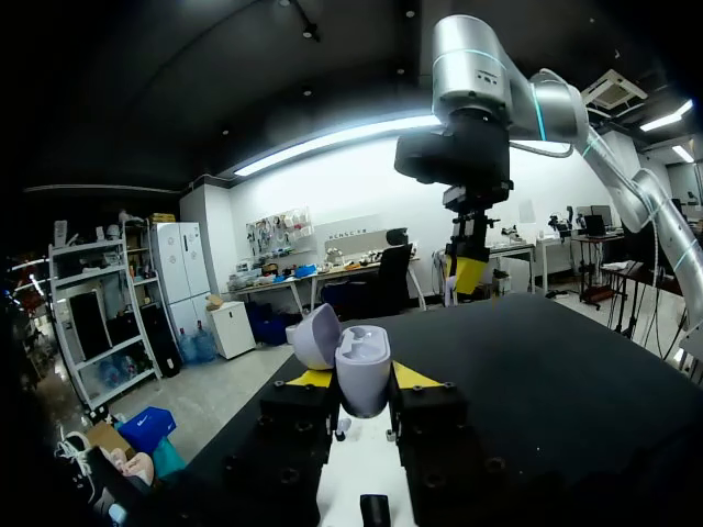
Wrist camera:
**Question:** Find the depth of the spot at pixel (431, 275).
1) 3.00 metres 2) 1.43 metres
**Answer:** 1

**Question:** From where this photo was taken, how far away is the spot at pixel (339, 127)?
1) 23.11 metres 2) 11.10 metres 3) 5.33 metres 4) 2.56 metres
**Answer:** 4

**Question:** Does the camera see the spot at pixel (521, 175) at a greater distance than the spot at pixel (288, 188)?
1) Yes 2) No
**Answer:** 2

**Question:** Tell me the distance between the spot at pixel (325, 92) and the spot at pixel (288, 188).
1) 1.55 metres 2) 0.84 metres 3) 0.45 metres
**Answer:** 1

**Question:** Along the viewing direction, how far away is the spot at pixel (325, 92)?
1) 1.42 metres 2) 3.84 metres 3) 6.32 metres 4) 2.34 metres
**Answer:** 4

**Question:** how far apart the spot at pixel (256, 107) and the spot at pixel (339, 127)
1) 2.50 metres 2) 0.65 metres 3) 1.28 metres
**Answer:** 3

